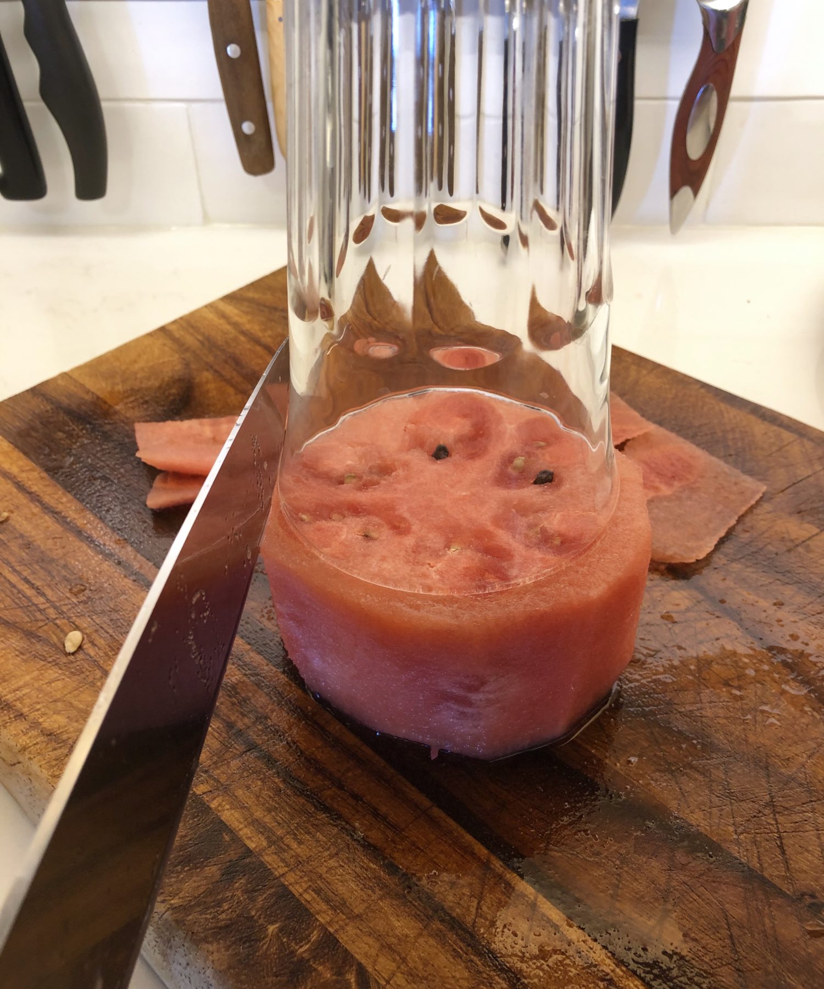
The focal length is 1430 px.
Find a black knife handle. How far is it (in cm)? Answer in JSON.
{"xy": [624, 106], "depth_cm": 59.3}
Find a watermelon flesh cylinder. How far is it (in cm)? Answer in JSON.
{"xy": [458, 572], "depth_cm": 38.9}
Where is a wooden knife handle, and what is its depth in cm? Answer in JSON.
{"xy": [700, 78], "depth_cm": 58.8}
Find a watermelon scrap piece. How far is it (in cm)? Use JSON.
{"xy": [689, 494], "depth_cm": 47.4}
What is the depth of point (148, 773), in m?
0.362
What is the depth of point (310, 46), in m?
0.386
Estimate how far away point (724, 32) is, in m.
0.576
